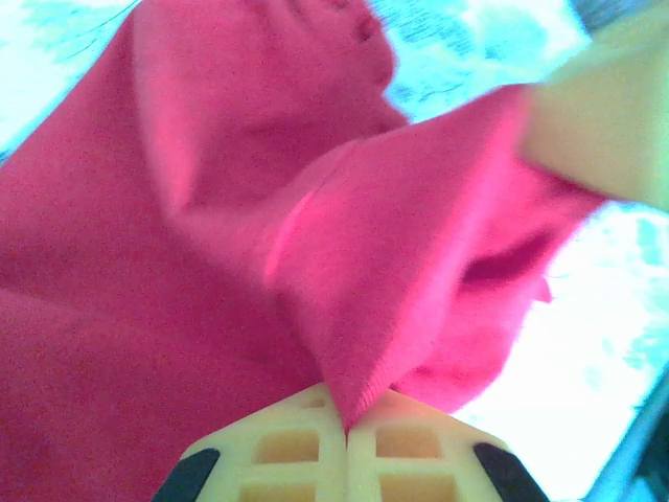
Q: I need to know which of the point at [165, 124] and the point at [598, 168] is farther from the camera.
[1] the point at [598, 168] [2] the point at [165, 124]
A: 2
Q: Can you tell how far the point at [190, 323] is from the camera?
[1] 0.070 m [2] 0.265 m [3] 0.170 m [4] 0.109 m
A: 3
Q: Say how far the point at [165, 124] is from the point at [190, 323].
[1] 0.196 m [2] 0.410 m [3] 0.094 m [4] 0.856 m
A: 3
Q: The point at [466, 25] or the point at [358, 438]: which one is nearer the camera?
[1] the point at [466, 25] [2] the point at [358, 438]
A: 2
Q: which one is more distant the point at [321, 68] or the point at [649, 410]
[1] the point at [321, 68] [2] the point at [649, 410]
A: 2
